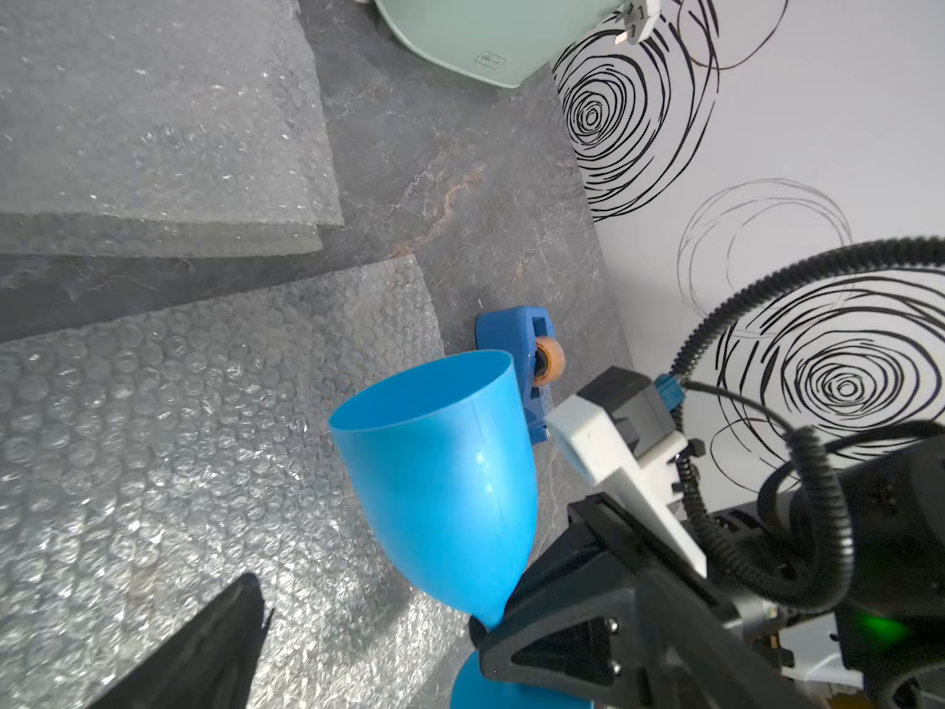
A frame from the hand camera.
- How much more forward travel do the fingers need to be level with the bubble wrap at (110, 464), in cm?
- About 6.9 cm
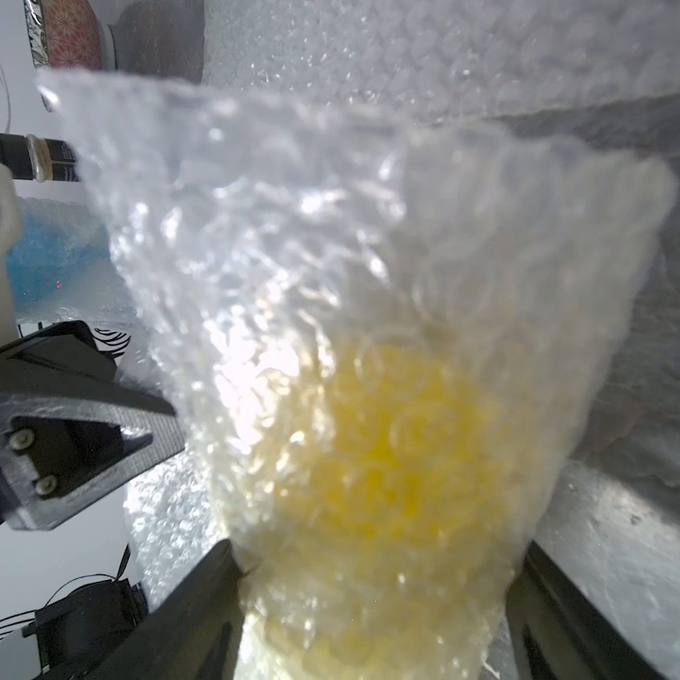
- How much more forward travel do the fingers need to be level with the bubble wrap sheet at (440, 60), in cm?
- About 8.1 cm
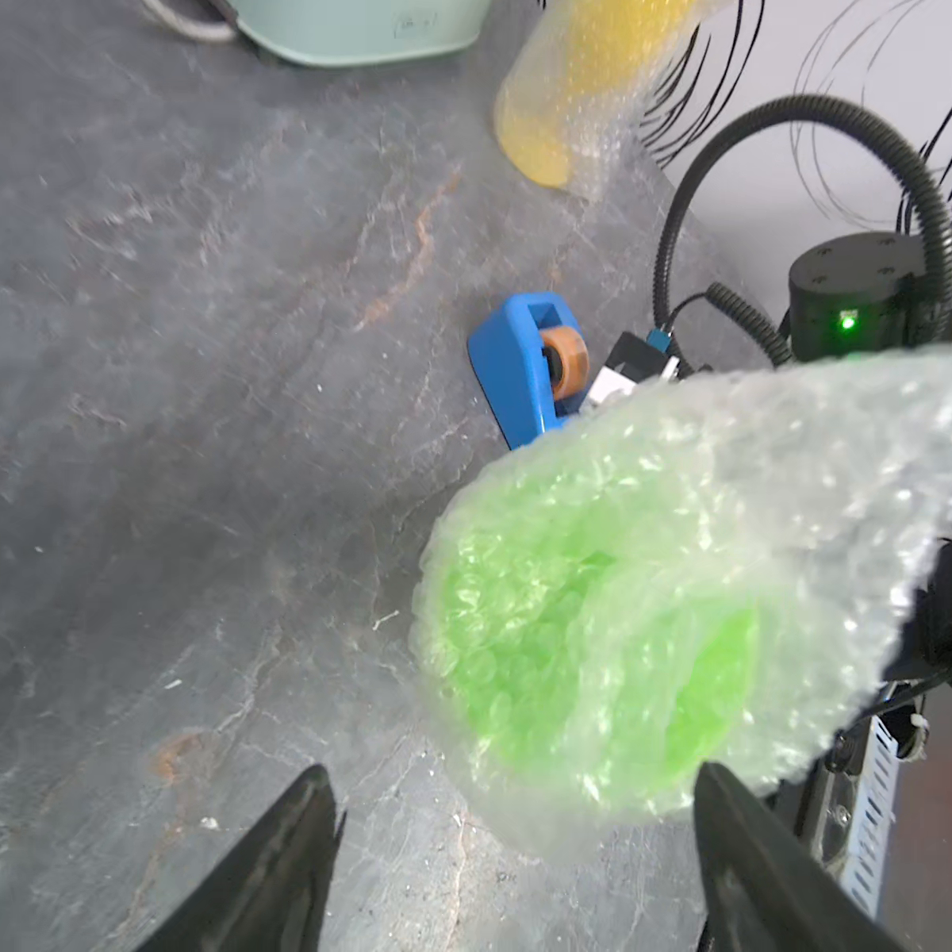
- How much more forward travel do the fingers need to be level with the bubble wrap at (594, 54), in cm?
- About 39.5 cm
